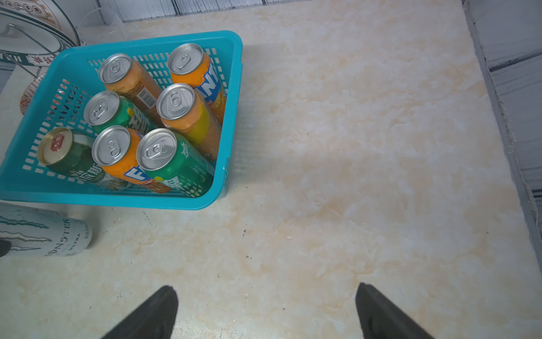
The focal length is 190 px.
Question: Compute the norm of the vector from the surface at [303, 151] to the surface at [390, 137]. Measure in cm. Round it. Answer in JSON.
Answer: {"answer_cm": 14}

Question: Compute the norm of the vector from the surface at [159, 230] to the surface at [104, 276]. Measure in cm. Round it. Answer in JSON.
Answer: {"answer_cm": 11}

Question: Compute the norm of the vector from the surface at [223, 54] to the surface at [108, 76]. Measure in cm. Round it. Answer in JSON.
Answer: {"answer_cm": 18}

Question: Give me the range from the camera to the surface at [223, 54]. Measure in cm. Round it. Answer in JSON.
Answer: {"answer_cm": 31}

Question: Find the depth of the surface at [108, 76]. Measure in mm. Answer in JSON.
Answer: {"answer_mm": 285}

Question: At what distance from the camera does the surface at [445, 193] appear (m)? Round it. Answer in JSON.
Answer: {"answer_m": 0.27}

